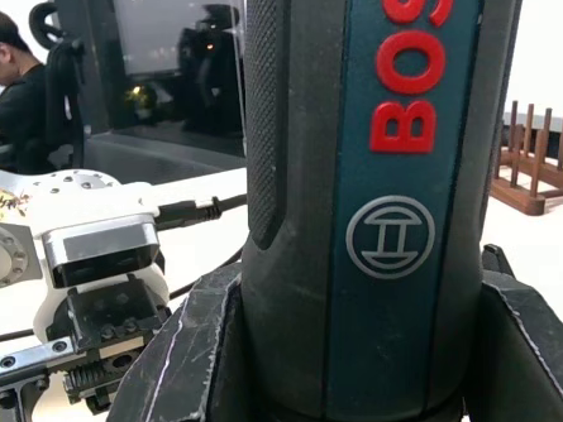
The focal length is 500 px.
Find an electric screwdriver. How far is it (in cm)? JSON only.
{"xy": [382, 22], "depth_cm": 5.7}
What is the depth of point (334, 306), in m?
0.065
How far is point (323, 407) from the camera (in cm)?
7.2
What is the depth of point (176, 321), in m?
0.071
